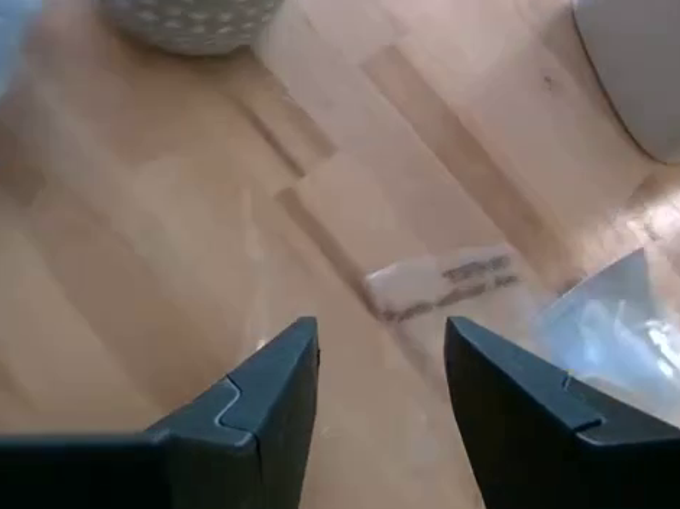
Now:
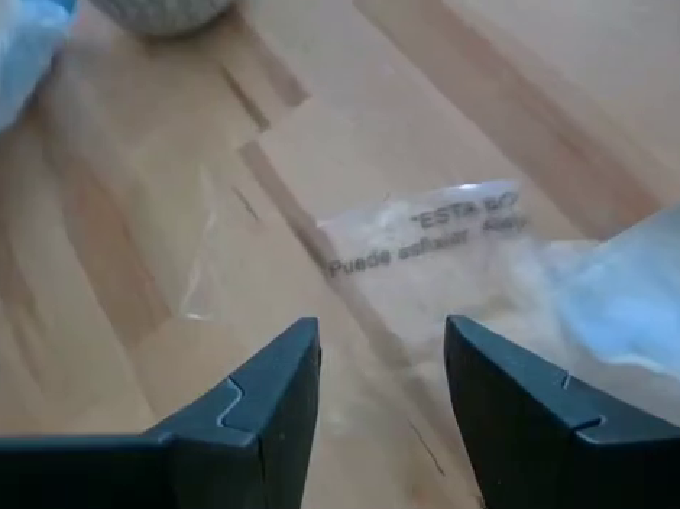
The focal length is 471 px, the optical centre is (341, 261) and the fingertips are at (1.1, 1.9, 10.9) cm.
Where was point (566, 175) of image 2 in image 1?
[535, 246]
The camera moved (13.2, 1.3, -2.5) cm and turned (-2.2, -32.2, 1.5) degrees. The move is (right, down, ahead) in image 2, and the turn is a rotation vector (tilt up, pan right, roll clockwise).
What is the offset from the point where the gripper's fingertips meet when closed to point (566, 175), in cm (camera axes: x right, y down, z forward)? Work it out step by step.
Match in image 1: (535, 246)
Lens distortion: small
With the camera's turn undone = (535, 246) rotated by (2.2, 32.2, -1.5) degrees = (1004, 200)
Shift in x = 1004 − 566 = 438 px
Pixels from centre = 1004 − 341 = 663 px
Depth = (focal length × move right − pixels from centre × move ahead) / shift = (471 × 13.2 − 663 × (-2.5)) / 438 = (6217.2 − (-1657.5)) / 438 = 7874.7 / 438 = 18.0 cm
Right of the camera = (x − centre x) × depth / focal length = (566 − 341) × 18.0 / 471 = 8.6 cm
Down from the camera = (y − centre y) × depth / focal length = (175 − 261) × 18.0 / 471 = -3.3 cm
Offset = (right, down, depth) − fingertips = (8.6, -3.3, 18.0) − (1.1, 1.9, 10.9) = (7.5, -5.2, 7.1) cm
If I closed now, would that point be between the fingertips? no
